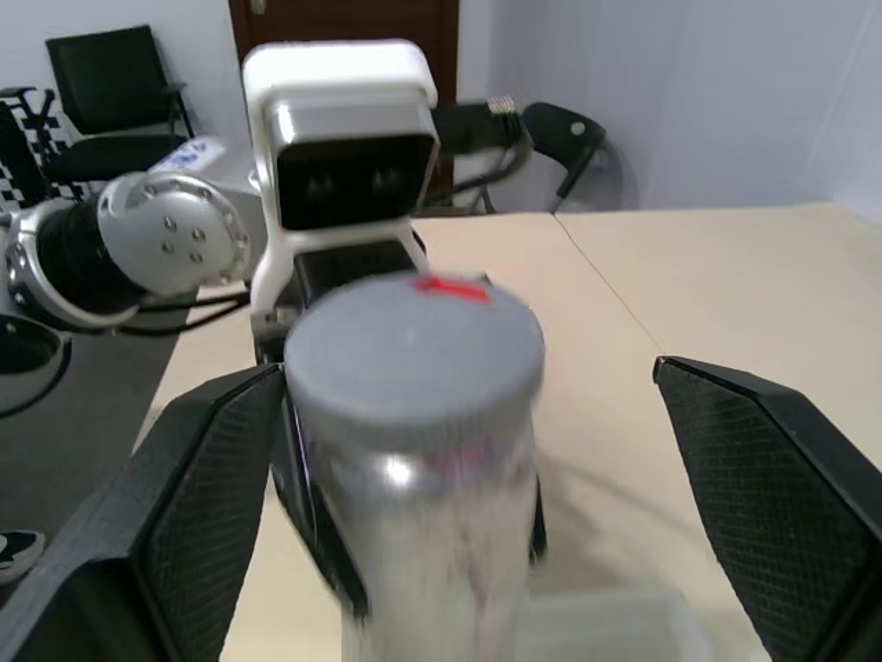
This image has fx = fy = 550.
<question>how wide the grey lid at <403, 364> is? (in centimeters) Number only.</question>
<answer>4.5</answer>
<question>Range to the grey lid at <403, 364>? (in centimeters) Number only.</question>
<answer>8.8</answer>
